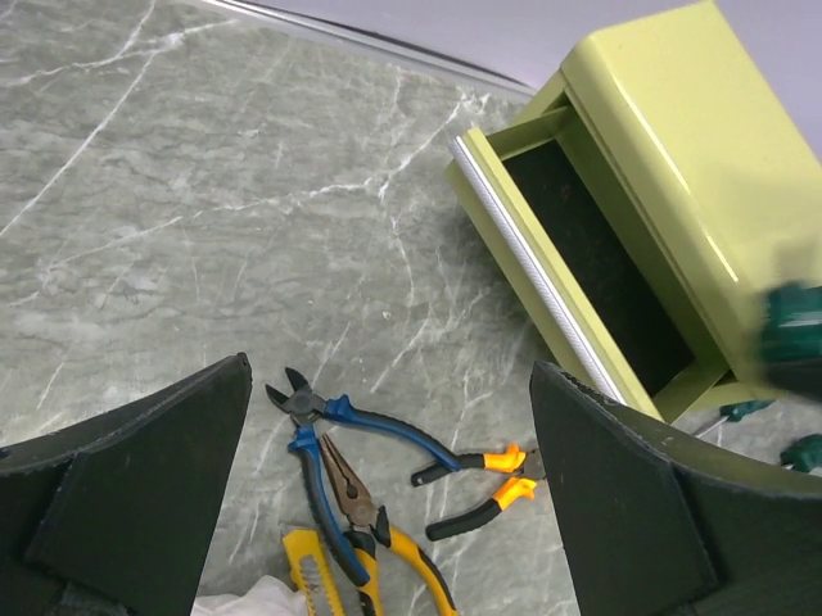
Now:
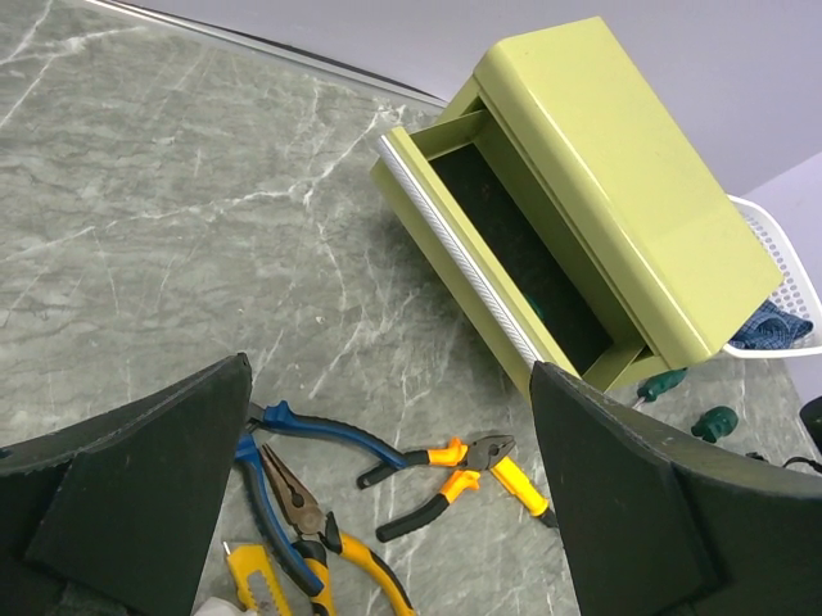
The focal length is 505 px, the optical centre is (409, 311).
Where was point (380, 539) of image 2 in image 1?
[429, 537]
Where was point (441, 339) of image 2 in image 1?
[507, 341]
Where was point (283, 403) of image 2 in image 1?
[344, 397]
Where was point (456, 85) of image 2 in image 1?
[546, 71]
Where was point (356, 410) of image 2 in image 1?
[416, 407]
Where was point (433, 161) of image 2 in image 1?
[508, 160]
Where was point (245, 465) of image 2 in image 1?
[304, 454]
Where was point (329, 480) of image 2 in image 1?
[384, 474]
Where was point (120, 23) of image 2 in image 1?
[215, 17]
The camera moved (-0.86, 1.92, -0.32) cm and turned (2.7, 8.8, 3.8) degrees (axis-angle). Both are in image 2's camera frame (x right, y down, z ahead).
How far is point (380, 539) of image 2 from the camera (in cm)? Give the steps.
Same point in image 1: (429, 537)
Lens distortion: small
Without the rotation = (429, 537) rotated by (-2.7, -8.8, -3.8) degrees = (367, 568)
Shift in y = 568 − 539 = 29 px
Pixels from centre = 568 − 311 = 257 px
Depth = (focal length × move down − pixels from centre × move ahead) / shift = (505 × 1.92 − 257 × (-0.32)) / 29 = (969.6 − (-82.24)) / 29 = 1051.84 / 29 = 36.3 cm
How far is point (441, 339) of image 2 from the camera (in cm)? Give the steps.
Same point in image 1: (507, 341)
Lens distortion: small
Without the rotation = (507, 341) rotated by (-2.7, -8.8, -3.8) degrees = (431, 360)
Shift in y = 360 − 339 = 21 px
Pixels from centre = 360 − 311 = 49 px
Depth = (focal length × move down − pixels from centre × move ahead) / shift = (505 × 1.92 − 49 × (-0.32)) / 21 = (969.6 − (-15.68)) / 21 = 985.28 / 21 = 46.9 cm
